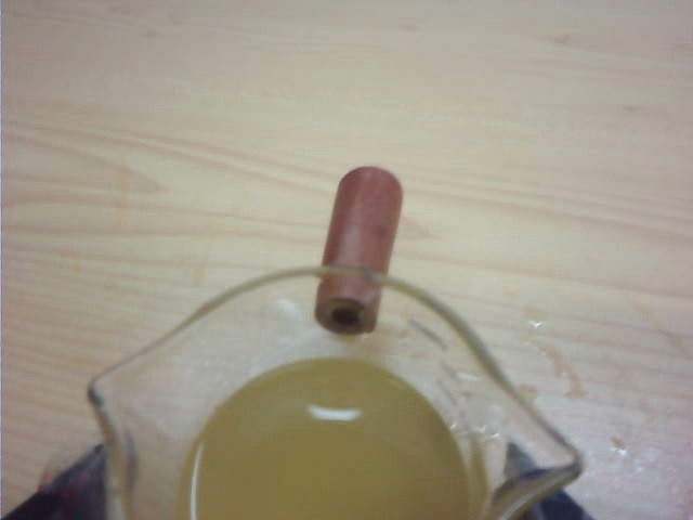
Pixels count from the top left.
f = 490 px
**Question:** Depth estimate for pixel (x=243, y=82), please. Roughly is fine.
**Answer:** Pixel (x=243, y=82) sits about 27 cm away.

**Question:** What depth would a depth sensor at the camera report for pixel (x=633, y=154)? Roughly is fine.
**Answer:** It's about 22 cm away.

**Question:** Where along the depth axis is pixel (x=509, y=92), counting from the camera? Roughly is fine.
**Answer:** 26 cm from the camera.

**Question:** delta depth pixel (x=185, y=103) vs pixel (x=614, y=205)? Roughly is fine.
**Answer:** Pixel (x=185, y=103) is 6 cm farther back.

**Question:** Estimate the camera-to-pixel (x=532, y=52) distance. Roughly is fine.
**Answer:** About 30 cm from the camera.

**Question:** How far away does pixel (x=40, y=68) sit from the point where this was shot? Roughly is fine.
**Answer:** Roughly 29 cm from the viewpoint.

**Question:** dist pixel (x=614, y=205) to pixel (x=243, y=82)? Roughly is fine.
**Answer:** Somewhere around 20 cm.

